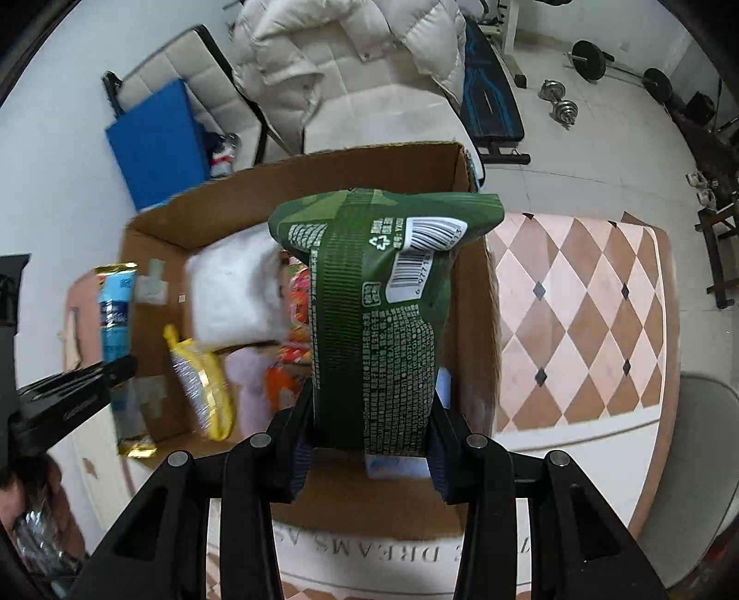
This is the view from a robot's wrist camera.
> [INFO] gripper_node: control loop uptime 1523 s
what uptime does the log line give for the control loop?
1523 s
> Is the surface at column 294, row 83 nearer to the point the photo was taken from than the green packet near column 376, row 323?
no
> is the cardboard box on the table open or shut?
It's open at the top.
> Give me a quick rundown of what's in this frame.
A black gripper is holding a packet over a cardboard box with several packaged items in it, on a table with a diamond-patterned cover. Another arm at the left edge has a second packet next to the box. Chairs, a puffy jacket and some weights are in the background.
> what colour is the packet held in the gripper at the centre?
dark green
